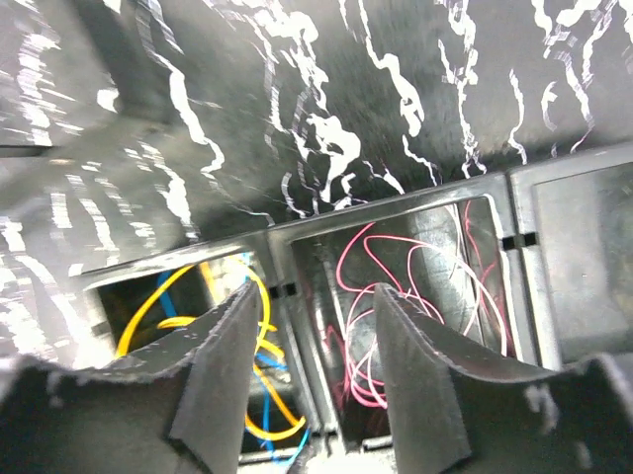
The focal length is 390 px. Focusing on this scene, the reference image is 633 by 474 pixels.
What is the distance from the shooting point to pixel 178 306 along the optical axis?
0.987ft

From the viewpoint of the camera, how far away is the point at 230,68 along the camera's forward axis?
262 millimetres

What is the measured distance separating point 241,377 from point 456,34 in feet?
0.78

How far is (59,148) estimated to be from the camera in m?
0.22

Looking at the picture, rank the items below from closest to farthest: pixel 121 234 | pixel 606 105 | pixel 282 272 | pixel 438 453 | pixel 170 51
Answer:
pixel 438 453 < pixel 282 272 < pixel 606 105 < pixel 170 51 < pixel 121 234

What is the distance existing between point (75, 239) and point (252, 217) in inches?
5.80

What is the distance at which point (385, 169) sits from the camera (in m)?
0.26

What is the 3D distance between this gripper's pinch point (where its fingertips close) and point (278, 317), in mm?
68

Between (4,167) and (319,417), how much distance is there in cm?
26.4

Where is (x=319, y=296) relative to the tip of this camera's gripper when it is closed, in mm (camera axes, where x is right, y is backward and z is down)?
(1, -139, 22)

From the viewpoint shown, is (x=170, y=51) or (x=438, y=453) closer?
(x=438, y=453)

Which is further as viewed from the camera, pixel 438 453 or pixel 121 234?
pixel 121 234

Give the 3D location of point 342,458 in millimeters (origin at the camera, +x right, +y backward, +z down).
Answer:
(13, -232, 132)

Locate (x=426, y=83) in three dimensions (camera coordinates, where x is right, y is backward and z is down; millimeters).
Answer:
(69, -248, -102)

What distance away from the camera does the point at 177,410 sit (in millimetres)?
67

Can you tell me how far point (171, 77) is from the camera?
10.57 inches

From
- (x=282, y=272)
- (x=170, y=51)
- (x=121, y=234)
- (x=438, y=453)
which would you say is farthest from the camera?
(x=121, y=234)

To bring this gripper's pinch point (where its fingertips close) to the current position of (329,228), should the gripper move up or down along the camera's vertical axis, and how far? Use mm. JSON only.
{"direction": "up", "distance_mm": 26}

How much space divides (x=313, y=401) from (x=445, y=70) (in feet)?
0.72

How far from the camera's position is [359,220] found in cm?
19.3

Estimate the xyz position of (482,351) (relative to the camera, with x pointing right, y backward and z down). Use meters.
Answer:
(0.035, -0.083, 0.024)

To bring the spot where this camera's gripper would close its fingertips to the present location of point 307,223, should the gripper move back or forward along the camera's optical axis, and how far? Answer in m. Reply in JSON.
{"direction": "forward", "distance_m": 0.048}

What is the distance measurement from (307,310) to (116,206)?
0.18 meters

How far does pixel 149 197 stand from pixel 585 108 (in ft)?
0.99

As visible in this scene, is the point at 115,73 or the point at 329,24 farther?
the point at 329,24

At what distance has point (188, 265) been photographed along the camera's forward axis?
212mm

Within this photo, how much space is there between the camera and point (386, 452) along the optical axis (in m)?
0.26
